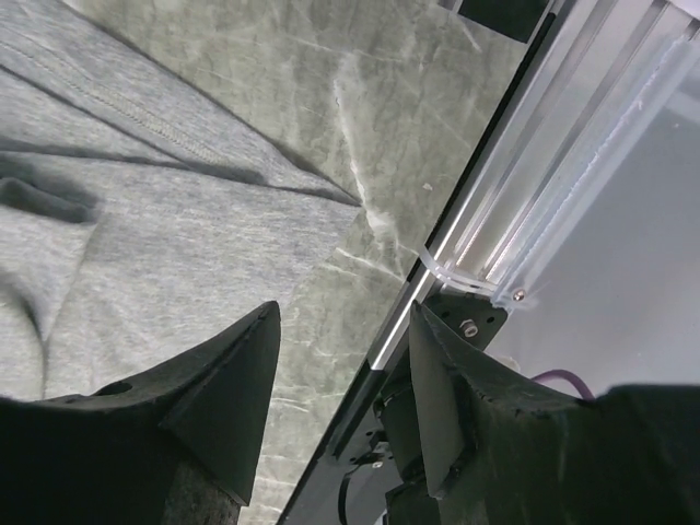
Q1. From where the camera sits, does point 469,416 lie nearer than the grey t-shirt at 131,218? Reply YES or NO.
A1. YES

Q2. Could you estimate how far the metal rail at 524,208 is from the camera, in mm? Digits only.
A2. 267

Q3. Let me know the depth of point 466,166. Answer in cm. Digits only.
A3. 24.1

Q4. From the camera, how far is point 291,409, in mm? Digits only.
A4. 335

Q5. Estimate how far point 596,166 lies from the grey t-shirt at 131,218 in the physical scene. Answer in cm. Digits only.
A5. 26.2

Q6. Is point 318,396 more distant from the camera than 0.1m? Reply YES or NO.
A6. YES

